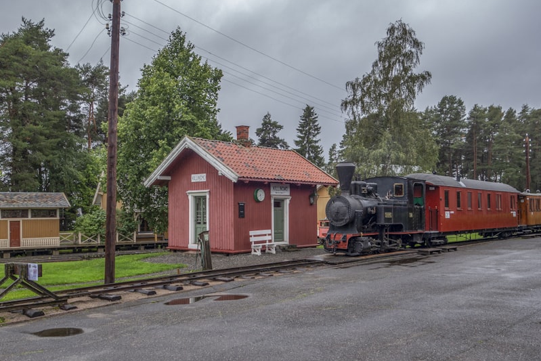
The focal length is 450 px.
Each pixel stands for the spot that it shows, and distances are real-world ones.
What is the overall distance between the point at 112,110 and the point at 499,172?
59714mm

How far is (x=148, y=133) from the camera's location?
25900mm

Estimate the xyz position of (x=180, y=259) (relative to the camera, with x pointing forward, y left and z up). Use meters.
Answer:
(16.82, 3.39, -2.96)

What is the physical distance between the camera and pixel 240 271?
41.1 ft

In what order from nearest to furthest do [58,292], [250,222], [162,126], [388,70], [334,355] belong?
[334,355] → [58,292] → [250,222] → [162,126] → [388,70]

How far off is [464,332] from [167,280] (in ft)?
22.8

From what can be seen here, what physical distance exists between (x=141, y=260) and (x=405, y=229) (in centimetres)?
1024

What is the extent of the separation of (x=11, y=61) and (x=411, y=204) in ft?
115

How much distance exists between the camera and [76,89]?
40.7 metres

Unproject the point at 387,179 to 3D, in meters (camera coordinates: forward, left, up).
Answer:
(18.06, -4.60, 0.02)

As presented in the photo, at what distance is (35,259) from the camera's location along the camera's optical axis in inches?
878

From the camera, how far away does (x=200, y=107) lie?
27929 mm

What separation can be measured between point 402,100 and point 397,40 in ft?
14.9

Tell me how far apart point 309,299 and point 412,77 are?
91.7ft

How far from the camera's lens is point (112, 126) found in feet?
36.4

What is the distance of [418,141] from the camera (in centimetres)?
3310

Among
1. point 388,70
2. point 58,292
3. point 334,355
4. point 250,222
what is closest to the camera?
point 334,355

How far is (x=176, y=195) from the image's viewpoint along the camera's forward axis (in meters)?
19.8

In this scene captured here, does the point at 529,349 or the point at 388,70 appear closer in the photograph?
the point at 529,349

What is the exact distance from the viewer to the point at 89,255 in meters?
22.3

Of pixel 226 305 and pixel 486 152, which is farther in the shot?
pixel 486 152

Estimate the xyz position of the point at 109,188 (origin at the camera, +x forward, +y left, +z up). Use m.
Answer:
(10.85, 3.92, -0.20)

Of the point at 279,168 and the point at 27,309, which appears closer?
the point at 27,309
